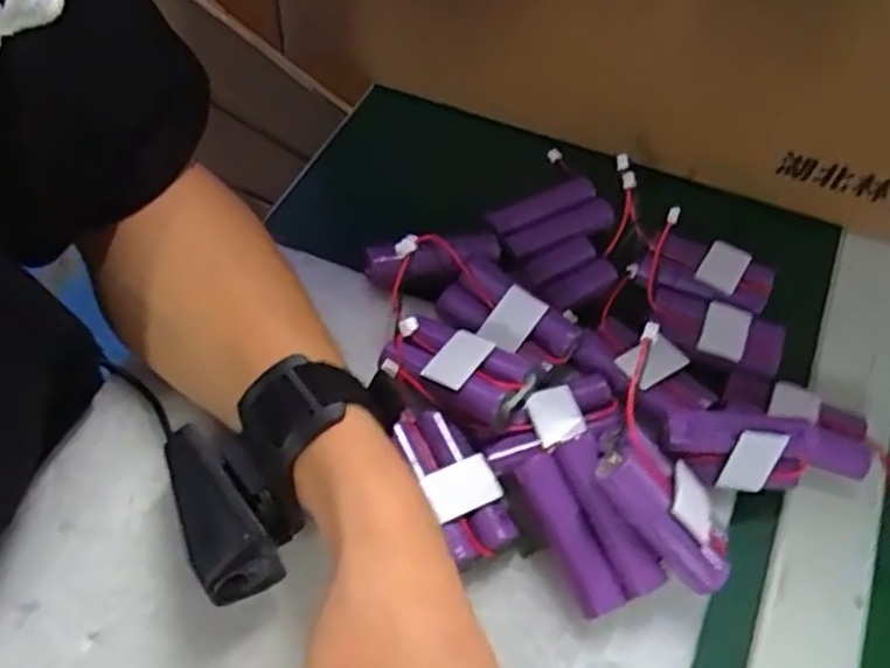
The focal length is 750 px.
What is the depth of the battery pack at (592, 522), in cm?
30.5
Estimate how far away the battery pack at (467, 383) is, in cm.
33.4
